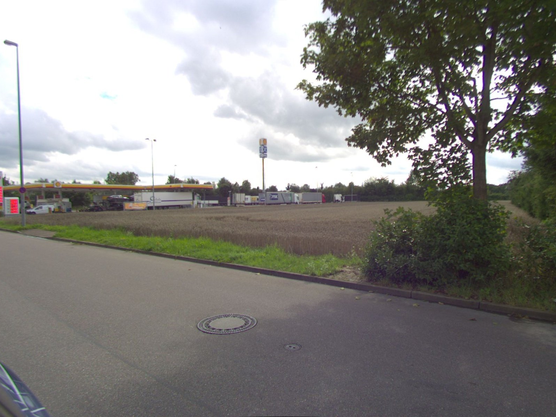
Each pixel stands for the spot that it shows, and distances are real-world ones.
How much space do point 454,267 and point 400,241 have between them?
108 cm

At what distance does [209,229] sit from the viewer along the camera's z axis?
13001 mm

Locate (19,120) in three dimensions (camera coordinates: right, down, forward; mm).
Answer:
(-17310, -5742, 23628)

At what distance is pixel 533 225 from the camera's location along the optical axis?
546cm

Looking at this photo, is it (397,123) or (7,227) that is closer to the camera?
(397,123)

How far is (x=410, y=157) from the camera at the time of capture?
7179 millimetres

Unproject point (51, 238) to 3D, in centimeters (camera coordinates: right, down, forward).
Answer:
(-1163, 150, 1806)

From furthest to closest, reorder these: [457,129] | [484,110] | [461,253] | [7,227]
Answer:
1. [7,227]
2. [457,129]
3. [484,110]
4. [461,253]

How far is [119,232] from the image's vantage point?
15.9 m

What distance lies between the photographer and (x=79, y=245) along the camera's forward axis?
14798mm

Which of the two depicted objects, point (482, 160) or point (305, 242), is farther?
point (305, 242)

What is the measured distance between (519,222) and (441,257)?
4.25 feet

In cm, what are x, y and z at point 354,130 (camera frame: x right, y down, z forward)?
(167, -166, 755)

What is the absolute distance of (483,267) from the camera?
5648mm

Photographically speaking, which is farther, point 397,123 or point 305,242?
point 305,242

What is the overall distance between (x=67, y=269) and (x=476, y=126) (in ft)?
32.0

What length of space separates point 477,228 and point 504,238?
49cm

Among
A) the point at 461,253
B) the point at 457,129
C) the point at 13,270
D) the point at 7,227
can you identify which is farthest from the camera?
the point at 7,227

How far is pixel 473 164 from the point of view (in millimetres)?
6372

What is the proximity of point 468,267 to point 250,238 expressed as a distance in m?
7.24

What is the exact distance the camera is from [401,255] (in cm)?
666

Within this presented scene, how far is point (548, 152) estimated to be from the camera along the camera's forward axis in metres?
10.1

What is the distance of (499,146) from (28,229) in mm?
27071
